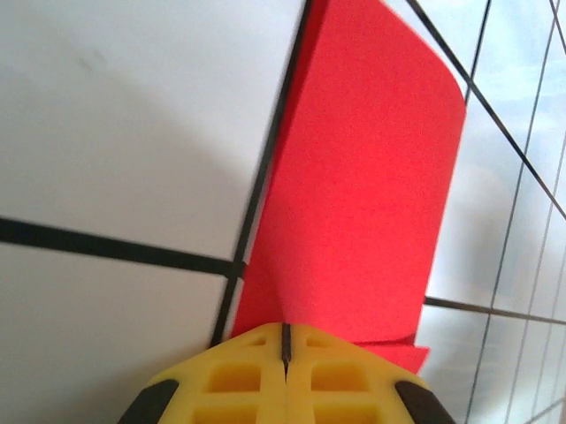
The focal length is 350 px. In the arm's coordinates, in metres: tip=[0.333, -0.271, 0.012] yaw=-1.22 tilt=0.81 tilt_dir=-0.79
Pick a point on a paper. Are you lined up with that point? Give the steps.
Paper: at (362, 177)
Spot straight below the gripper: (278, 337)
Offset right in the image: about 0.034 m
Offset up in the image: about 0.043 m
Image right, in the arm's axes = (cos(yaw), sin(yaw)) = (cos(-1.22), sin(-1.22)) = (0.344, -0.939)
Image up, in the arm's axes = (-sin(yaw), cos(yaw)) = (0.939, 0.344)
Move = offset right * image right + offset up * image up = 0.034 * (0.344, -0.939) + 0.043 * (0.939, 0.344) = (0.052, -0.017) m
Goal = tip + move = (0.333, -0.271) + (0.052, -0.017) = (0.385, -0.288) m
Length of the move = sqrt(0.052^2 + (-0.017)^2) = 0.055 m
Lined up (within 0.02 m)? 0.055 >= 0.02, so no
